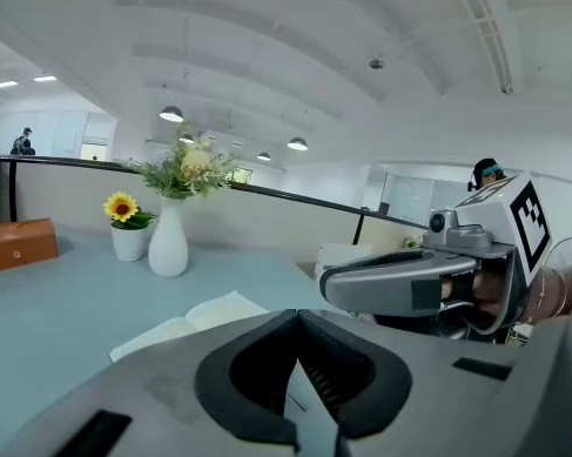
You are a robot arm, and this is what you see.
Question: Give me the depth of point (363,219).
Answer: Approx. 1.05m

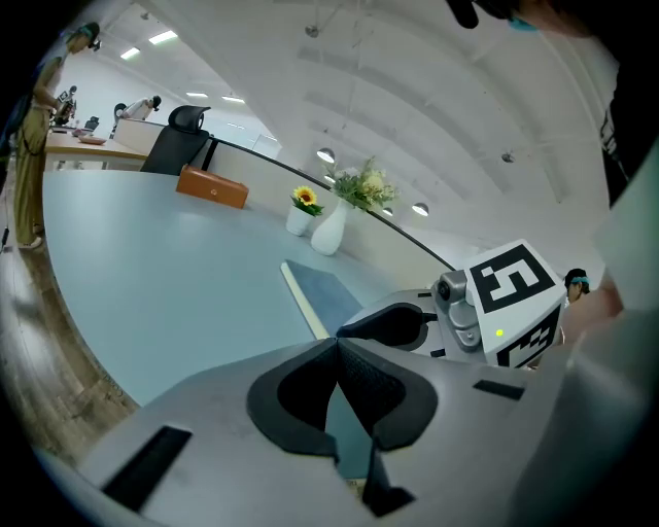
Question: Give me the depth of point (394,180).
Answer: Approx. 4.23m

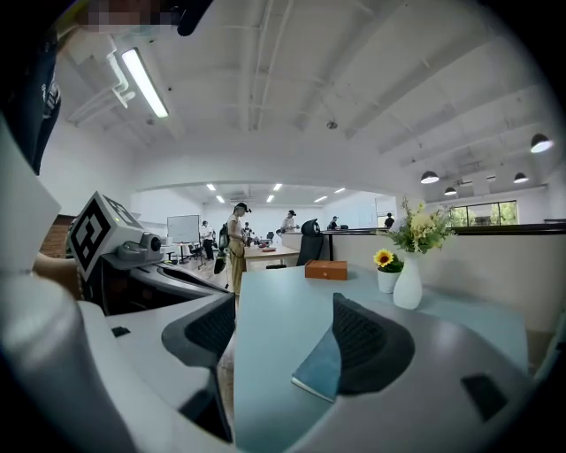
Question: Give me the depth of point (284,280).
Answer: Approx. 0.73m

